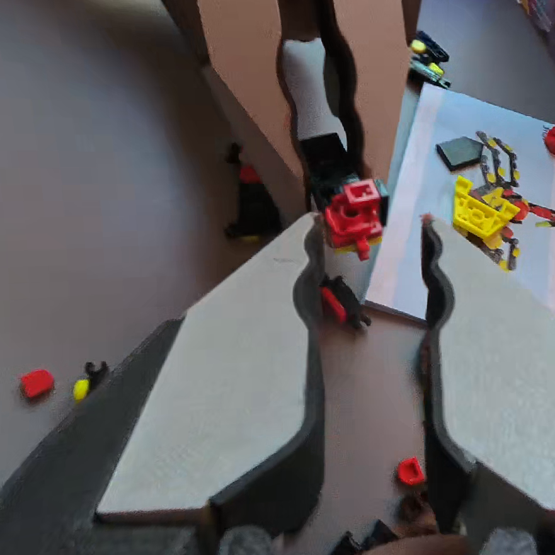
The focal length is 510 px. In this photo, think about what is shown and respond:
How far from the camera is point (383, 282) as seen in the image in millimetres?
195

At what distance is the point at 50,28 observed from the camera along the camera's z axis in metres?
0.265

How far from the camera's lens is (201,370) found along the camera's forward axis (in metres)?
0.088

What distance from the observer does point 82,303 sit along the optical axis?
194 millimetres

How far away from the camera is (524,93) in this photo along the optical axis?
258 millimetres
